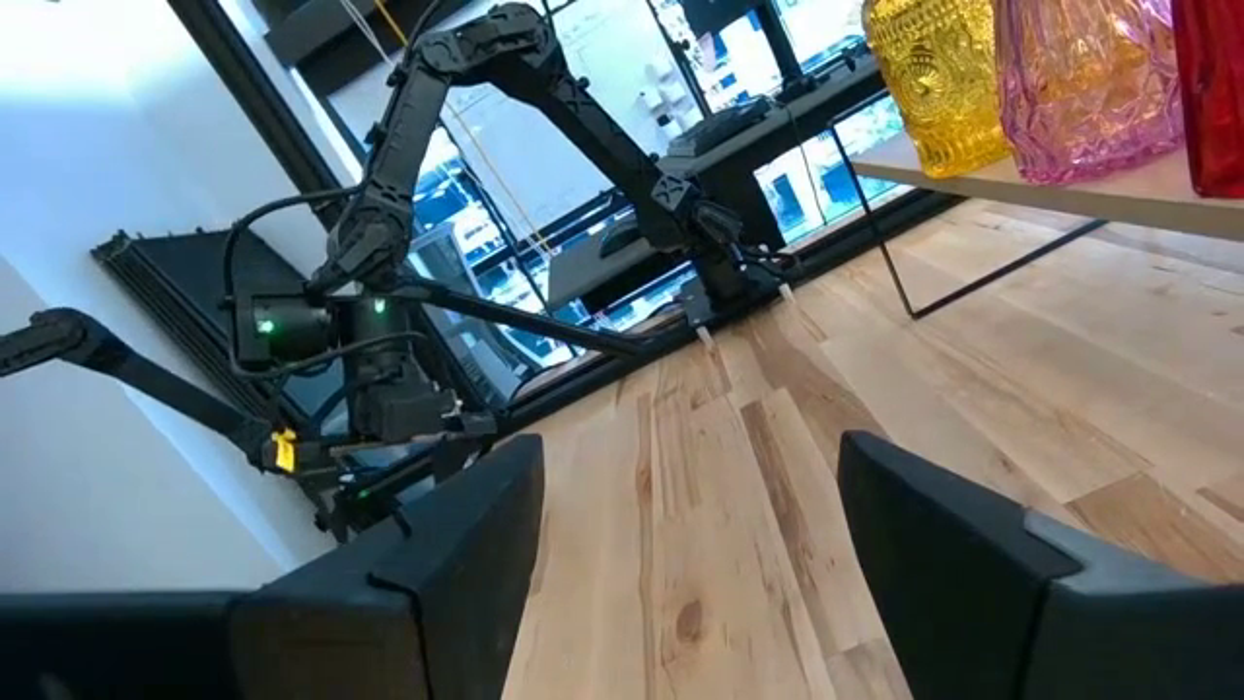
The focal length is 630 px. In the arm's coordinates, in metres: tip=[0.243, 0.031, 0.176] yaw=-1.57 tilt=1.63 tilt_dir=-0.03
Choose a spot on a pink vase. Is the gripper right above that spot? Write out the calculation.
Pink vase: pixel (1085, 49)
Going straight down, the gripper lands: below the image
Gap right in the image ≈ 0.174 m
Gap up in the image ≈ 0.146 m
Image right, in the arm's axes = (cos(yaw), sin(yaw)) = (cos(-1.57), sin(-1.57)) = (0.001, -1.000)
Image up, in the arm's axes = (-sin(yaw), cos(yaw)) = (1.000, 0.001)
Move = gap right · image right + gap up · image up = 0.174 · (0.001, -1.000) + 0.146 · (1.000, 0.001) = (0.146, -0.174) m
New position = tip + move = (0.243, 0.031) + (0.146, -0.174) = (0.389, -0.143) m
Distance to move = √(0.146² + (-0.174)²) = 0.227 m
Lined up (within 0.02 m)? 0.227 ≥ 0.02, so no
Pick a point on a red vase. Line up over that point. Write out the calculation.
Red vase: pixel (1198, 61)
Going straight down, the gripper lands: below the image
Gap right in the image ≈ 0.160 m
Gap up in the image ≈ 0.086 m
Image right, in the arm's axes = (cos(yaw), sin(yaw)) = (cos(-1.57), sin(-1.57)) = (0.001, -1.000)
Image up, in the arm's axes = (-sin(yaw), cos(yaw)) = (1.000, 0.001)
Move = gap right · image right + gap up · image up = 0.160 · (0.001, -1.000) + 0.086 · (1.000, 0.001) = (0.086, -0.160) m
New position = tip + move = (0.243, 0.031) + (0.086, -0.160) = (0.329, -0.129) m
Distance to move = √(0.086² + (-0.160)²) = 0.182 m
Lined up before the move (within 0.02 m)? 0.182 ≥ 0.02, so no
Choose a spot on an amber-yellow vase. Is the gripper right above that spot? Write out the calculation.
Amber-yellow vase: pixel (930, 35)
Going straight down, the gripper lands: below the image
Gap right in the image ≈ 0.172 m
Gap up in the image ≈ 0.245 m
Image right, in the arm's axes = (cos(yaw), sin(yaw)) = (cos(-1.57), sin(-1.57)) = (0.001, -1.000)
Image up, in the arm's axes = (-sin(yaw), cos(yaw)) = (1.000, 0.001)
Move = gap right · image right + gap up · image up = 0.172 · (0.001, -1.000) + 0.245 · (1.000, 0.001) = (0.245, -0.172) m
New position = tip + move = (0.243, 0.031) + (0.245, -0.172) = (0.488, -0.141) m
Distance to move = √(0.245² + (-0.172)²) = 0.299 m
Lined up (within 0.02 m)? 0.299 ≥ 0.02, so no
